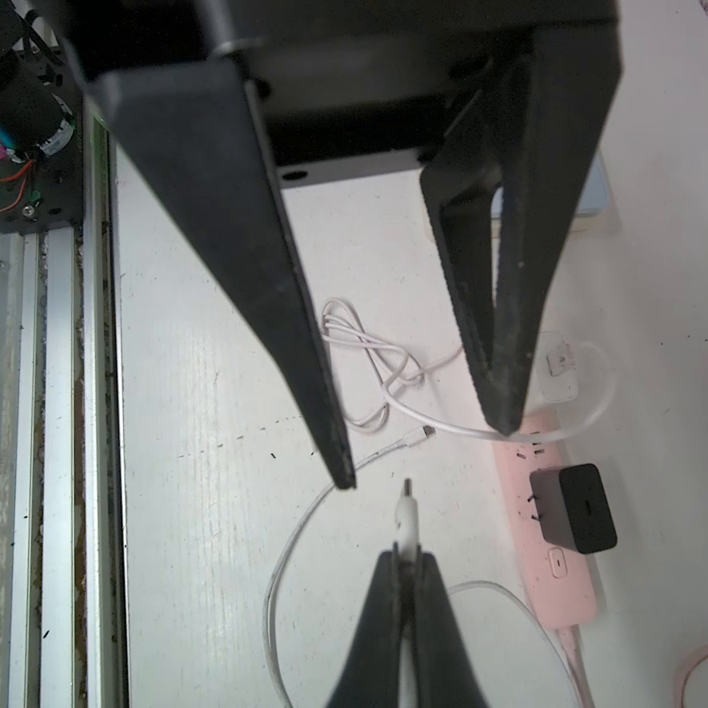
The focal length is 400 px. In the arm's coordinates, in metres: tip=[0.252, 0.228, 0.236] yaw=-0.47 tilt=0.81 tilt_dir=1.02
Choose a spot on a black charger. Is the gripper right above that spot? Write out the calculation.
Black charger: at (573, 507)
Where the gripper would land: (379, 525)
Offset right in the image ≈ 0.118 m
Offset up in the image ≈ 0.015 m
Image right, in the arm's axes = (cos(yaw), sin(yaw)) = (cos(-0.47), sin(-0.47)) = (0.892, -0.453)
Image up, in the arm's axes = (-sin(yaw), cos(yaw)) = (0.453, 0.892)
Move = offset right × image right + offset up × image up = 0.118 × (0.892, -0.453) + 0.015 × (0.453, 0.892) = (0.112, -0.040) m
Target = tip + move = (0.252, 0.228) + (0.112, -0.040) = (0.364, 0.188) m
Length of the move = √(0.112² + (-0.040)²) = 0.119 m
Lined up (within 0.02 m)? 0.119 ≥ 0.02, so no
